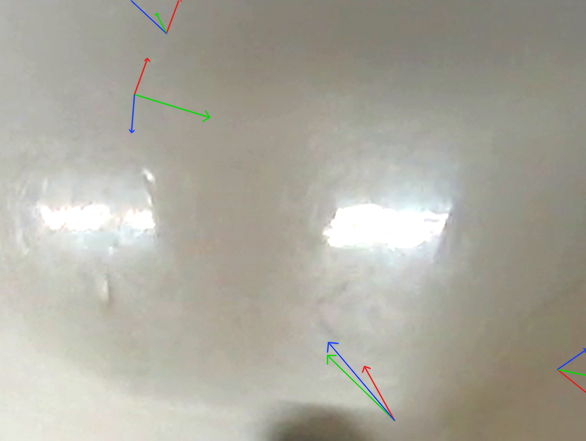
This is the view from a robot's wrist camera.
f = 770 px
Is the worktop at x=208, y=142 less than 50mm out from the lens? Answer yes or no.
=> no
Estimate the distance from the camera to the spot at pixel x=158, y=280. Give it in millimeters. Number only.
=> 88
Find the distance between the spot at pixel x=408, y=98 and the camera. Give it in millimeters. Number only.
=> 71
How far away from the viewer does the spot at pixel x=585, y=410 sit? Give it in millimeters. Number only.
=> 88
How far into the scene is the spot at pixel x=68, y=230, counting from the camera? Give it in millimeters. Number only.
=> 86
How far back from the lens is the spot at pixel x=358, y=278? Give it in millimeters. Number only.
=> 83
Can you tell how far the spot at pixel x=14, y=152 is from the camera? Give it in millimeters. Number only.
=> 81
